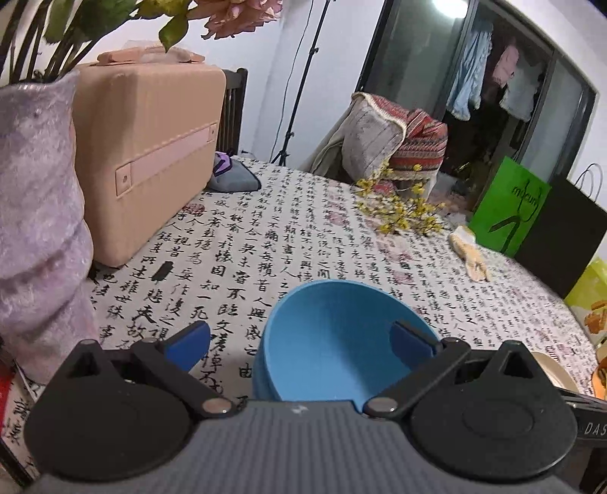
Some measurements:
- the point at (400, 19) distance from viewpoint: 143.8 centimeters
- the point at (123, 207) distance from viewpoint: 25.9 centimeters
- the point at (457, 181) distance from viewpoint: 365.5 centimeters
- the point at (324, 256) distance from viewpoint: 45.3 centimeters
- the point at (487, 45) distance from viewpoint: 174.3 centimeters
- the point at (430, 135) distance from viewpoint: 110.5 centimeters
